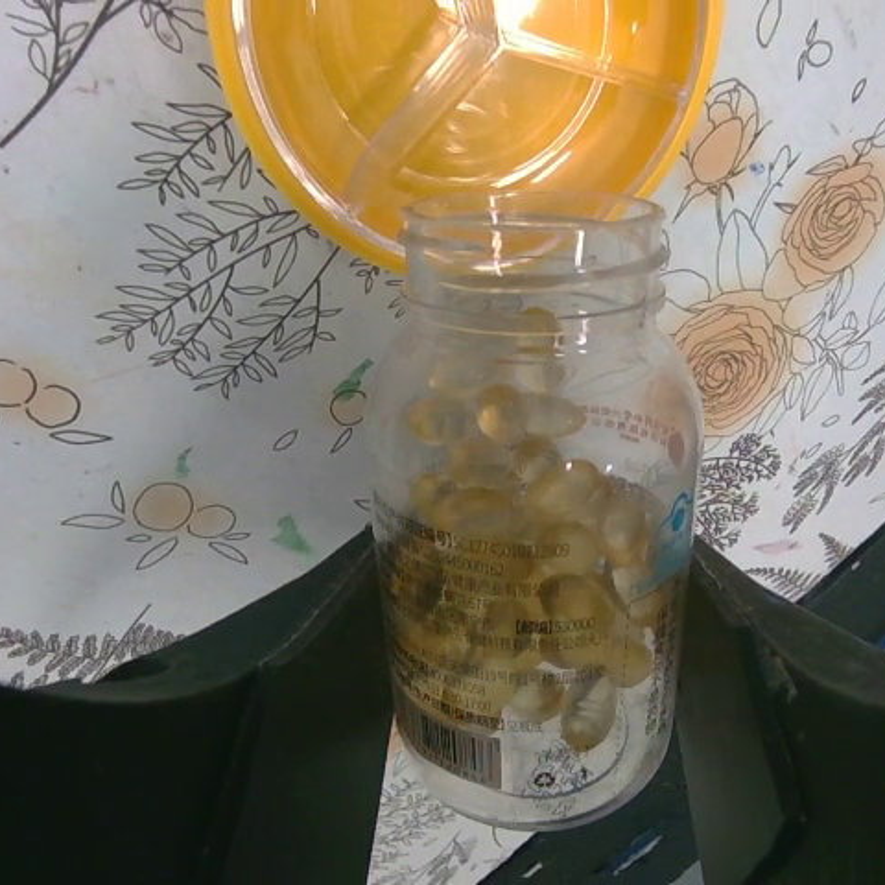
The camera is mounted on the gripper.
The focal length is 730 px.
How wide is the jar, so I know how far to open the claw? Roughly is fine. Roughly 5 centimeters.
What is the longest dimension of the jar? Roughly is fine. Roughly 10 centimeters.
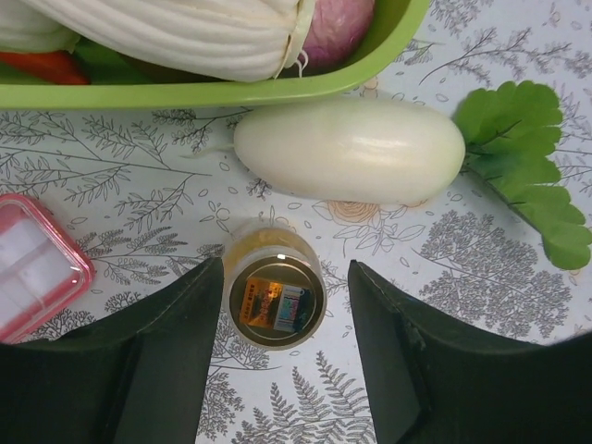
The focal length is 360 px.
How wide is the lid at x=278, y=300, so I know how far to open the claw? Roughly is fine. Roughly 4 centimeters.
